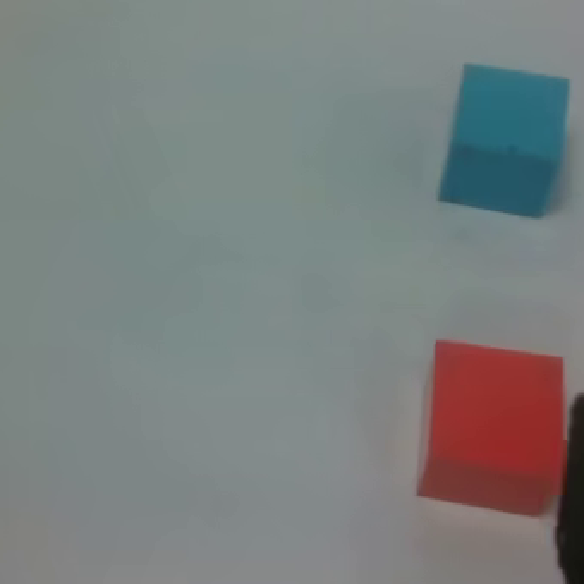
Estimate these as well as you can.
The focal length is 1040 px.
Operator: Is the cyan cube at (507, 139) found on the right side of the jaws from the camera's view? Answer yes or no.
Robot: yes
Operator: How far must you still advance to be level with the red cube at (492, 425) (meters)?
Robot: Roughly 0.168 m.
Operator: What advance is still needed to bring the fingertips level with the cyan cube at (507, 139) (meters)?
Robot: Around 0.254 m forward.
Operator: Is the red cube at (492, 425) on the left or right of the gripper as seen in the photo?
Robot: Should be right.
